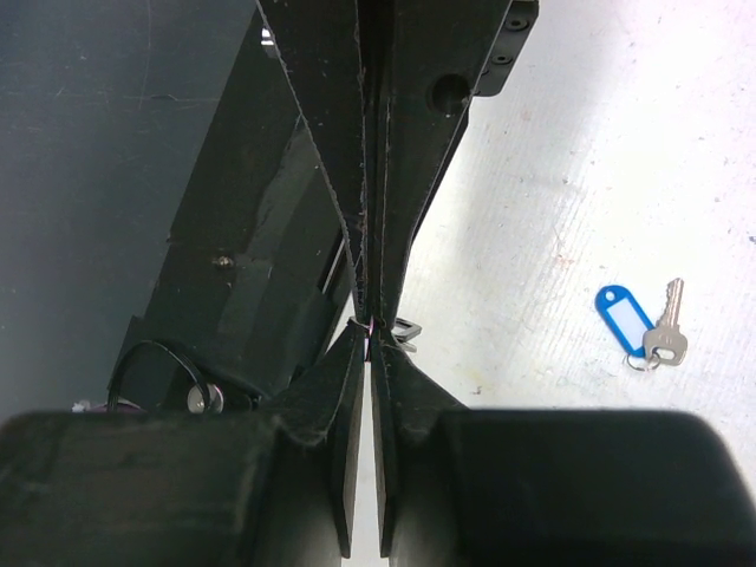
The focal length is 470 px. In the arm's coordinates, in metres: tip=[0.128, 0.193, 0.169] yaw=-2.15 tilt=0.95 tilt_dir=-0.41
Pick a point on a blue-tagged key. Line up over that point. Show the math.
Blue-tagged key: pixel (636, 321)
Where the gripper would land: (428, 325)
Gap right in the picture ≈ 0.129 m
Gap up in the picture ≈ 0.003 m
Picture right, in the arm's axes = (cos(yaw), sin(yaw)) = (cos(-2.15), sin(-2.15)) = (-0.547, -0.837)
Picture up, in the arm's axes = (-sin(yaw), cos(yaw)) = (0.837, -0.547)
Move = gap right × picture right + gap up × picture up = 0.129 × (-0.547, -0.837) + 0.003 × (0.837, -0.547) = (-0.068, -0.110) m
Target = tip + move = (0.128, 0.193) + (-0.068, -0.110) = (0.060, 0.083) m
Distance to move = √((-0.068)² + (-0.110)²) = 0.129 m
Lined up to begin with (within 0.02 m)? 0.129 ≥ 0.02, so no
